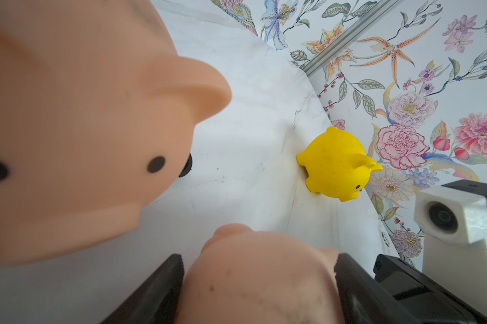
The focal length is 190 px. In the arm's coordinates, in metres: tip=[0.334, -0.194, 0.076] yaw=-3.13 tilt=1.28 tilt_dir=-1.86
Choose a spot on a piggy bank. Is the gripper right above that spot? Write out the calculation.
Piggy bank: at (101, 102)
Going straight down, the gripper lands at: (188, 284)
Error right in the picture ≈ -0.084 m
Error up in the picture ≈ 0.023 m
Picture right, in the arm's axes = (cos(yaw), sin(yaw)) = (cos(-3.13), sin(-3.13)) = (-1.000, -0.012)
Picture up, in the arm's axes = (-sin(yaw), cos(yaw)) = (0.012, -1.000)
Move = error right × picture right + error up × picture up = -0.084 × (-1.000, -0.012) + 0.023 × (0.012, -1.000) = (0.084, -0.022) m
New position = tip + move = (0.334, -0.194) + (0.084, -0.022) = (0.418, -0.216) m
Distance to move = √(0.084² + (-0.022)²) = 0.087 m
Lined up (within 0.02 m)? 0.087 ≥ 0.02, so no
